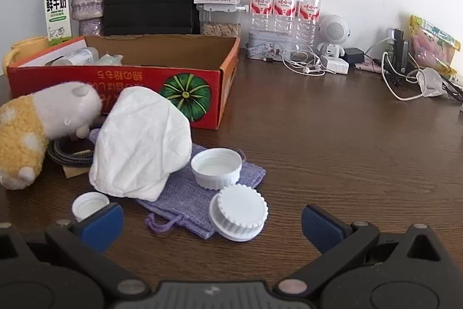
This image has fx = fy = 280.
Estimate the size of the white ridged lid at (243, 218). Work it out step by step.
Physical span ~ 4.0 cm
Endpoints: (220, 191), (257, 234)
Span in the image = sqrt((257 - 220)**2 + (234 - 191)**2) = 57 px
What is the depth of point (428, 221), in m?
0.189
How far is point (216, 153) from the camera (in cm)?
23.5
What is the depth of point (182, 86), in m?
0.291
